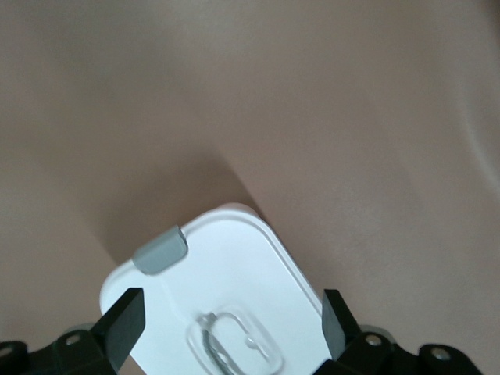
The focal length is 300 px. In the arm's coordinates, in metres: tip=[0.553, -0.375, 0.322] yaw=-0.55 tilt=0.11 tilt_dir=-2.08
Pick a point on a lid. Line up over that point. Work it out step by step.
Lid: at (233, 308)
Where the gripper would land: (242, 215)
Offset right in the picture ~ -0.014 m
Offset up in the picture ~ -0.113 m
Picture right, in the arm's axes = (cos(yaw), sin(yaw)) = (cos(-0.55), sin(-0.55)) = (0.853, -0.523)
Picture up, in the arm's axes = (-sin(yaw), cos(yaw)) = (0.523, 0.853)
Move = offset right * picture right + offset up * picture up = -0.014 * (0.853, -0.523) + (-0.113) * (0.523, 0.853) = (-0.071, -0.089) m
Goal = tip + move = (0.553, -0.375) + (-0.071, -0.089) = (0.482, -0.464) m
Distance to move = sqrt((-0.071)**2 + (-0.089)**2) = 0.114 m
Lined up before moving (within 0.02 m)? 0.114 >= 0.02, so no
